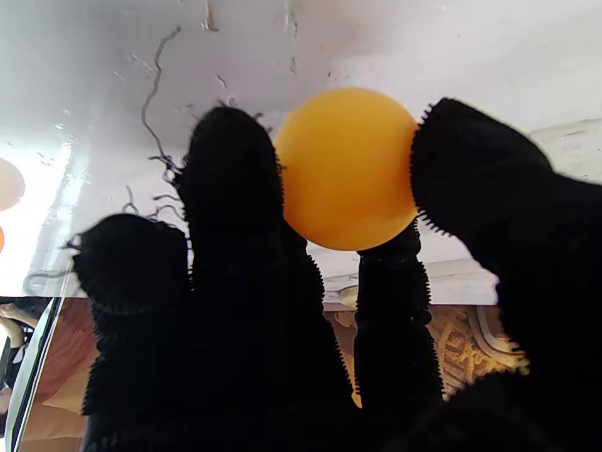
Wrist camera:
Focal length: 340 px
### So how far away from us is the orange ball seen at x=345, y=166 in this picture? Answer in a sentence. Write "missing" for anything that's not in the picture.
The orange ball seen at x=345, y=166 appears at a camera distance of 9.4 centimeters.

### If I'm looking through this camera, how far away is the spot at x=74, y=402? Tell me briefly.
The depth at the spot at x=74, y=402 is 58.0 centimeters.

